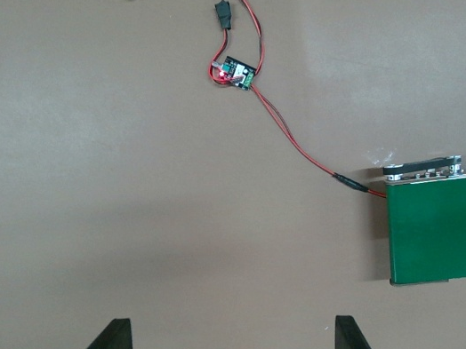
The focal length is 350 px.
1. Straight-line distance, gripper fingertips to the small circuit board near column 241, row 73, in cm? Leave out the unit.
42.8
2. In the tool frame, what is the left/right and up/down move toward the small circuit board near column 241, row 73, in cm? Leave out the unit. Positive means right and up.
(-1.4, 21.3)
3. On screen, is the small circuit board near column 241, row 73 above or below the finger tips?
above
